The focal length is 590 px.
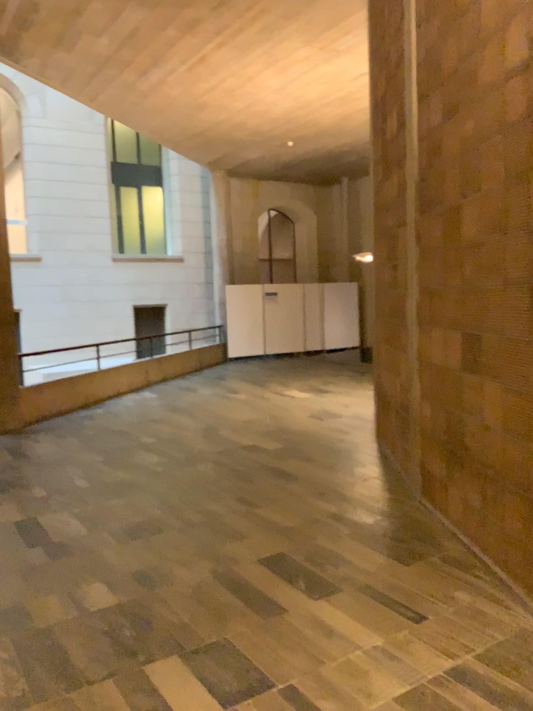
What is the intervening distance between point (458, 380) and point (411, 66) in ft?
7.41

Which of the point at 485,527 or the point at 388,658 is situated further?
the point at 485,527

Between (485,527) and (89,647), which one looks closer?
(89,647)

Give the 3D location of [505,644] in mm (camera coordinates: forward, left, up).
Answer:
(2605, -1042, -1275)

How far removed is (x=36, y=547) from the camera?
12.5 feet

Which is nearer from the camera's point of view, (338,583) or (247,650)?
(247,650)

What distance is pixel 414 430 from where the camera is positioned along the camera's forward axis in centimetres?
448

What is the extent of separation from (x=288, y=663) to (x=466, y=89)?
3.07 m

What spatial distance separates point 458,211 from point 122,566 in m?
2.86

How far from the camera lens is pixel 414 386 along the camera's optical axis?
4457 millimetres

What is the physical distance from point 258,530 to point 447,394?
1.53 m

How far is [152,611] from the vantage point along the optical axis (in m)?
2.98

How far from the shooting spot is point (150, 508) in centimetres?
445

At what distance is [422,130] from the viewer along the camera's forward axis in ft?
13.3

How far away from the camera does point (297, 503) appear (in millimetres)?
4449

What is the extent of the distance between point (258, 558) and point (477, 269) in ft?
6.85

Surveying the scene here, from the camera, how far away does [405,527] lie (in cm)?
392

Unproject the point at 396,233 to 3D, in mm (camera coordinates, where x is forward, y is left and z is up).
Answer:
(4570, -995, 923)

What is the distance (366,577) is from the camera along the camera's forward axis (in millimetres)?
3258

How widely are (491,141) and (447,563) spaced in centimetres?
230

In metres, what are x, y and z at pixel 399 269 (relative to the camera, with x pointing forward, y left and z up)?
(4.60, -1.02, 0.65)
